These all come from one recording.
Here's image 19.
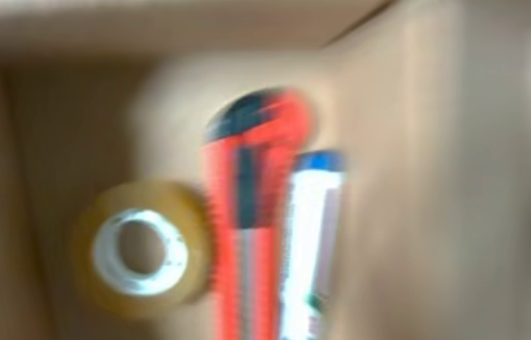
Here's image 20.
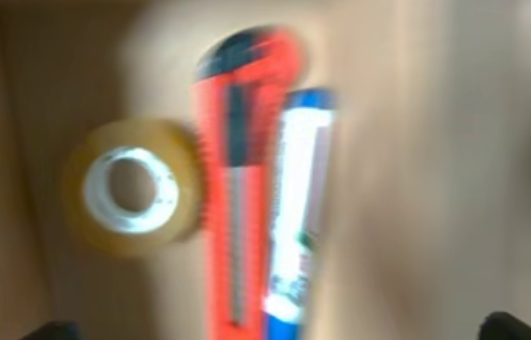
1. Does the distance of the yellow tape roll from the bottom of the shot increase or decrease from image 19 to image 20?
increase
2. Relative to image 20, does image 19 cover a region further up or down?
up
